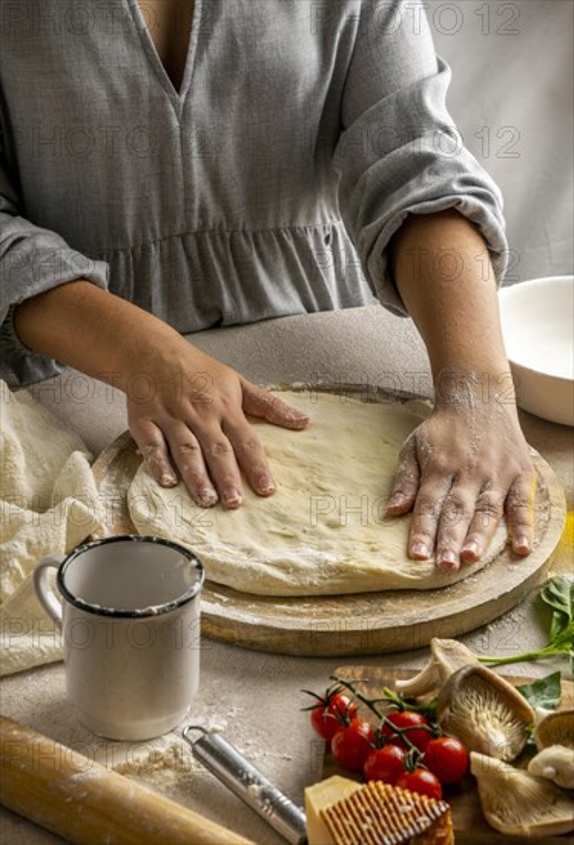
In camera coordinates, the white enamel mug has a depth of 1.1 meters.
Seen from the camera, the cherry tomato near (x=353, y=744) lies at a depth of 1.1 meters.
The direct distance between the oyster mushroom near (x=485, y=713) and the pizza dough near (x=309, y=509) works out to 0.3 meters.
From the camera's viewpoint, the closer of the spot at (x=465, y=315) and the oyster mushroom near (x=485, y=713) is the oyster mushroom near (x=485, y=713).
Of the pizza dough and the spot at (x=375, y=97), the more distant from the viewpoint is the spot at (x=375, y=97).
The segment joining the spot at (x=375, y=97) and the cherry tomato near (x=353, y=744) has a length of 0.7 meters.
